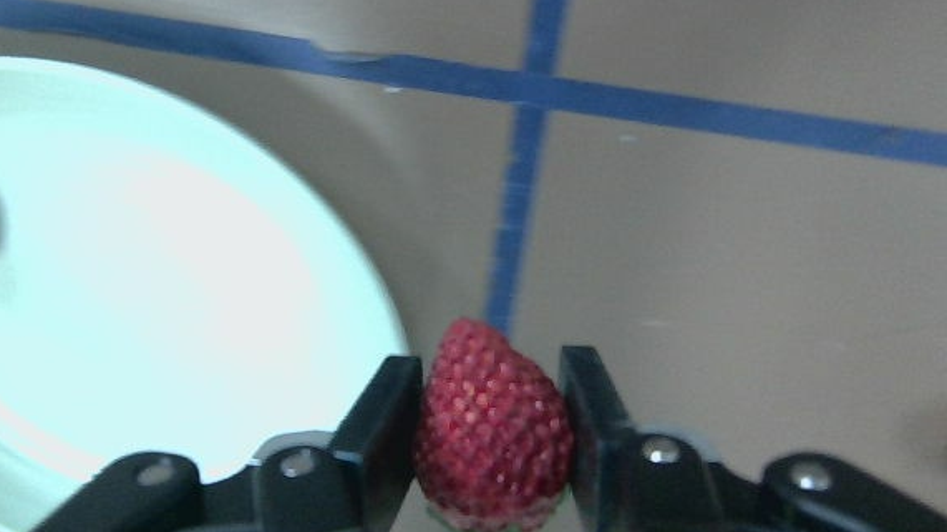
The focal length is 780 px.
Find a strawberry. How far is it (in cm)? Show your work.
Location: (491, 428)
Endpoints: (421, 420), (573, 443)
Apparent size = √((573 - 421)² + (443 - 420)²) = 154 px
Real size ≈ 2.7 cm
Depth = focal length · real size / apparent size = 780 · 2.7 / 154 = 13.7 cm
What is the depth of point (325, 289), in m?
0.244
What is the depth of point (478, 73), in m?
0.212
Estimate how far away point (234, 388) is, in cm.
26.5
